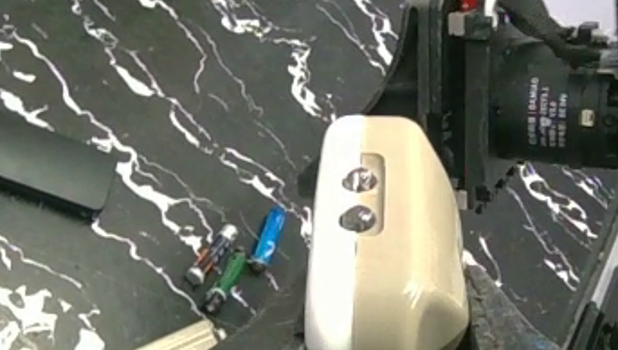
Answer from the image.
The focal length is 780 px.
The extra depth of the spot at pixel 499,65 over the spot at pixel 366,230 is 225 millimetres.
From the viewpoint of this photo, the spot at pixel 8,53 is 464 millimetres away.
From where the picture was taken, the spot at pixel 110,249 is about 434 millimetres away.
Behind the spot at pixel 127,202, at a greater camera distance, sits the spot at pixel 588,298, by 166 millimetres.
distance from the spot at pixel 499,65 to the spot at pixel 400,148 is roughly 229 millimetres
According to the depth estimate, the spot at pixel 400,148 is 116 millimetres from the camera.
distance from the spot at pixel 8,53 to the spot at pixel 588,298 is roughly 461 millimetres
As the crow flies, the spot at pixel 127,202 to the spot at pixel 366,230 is 365 millimetres.
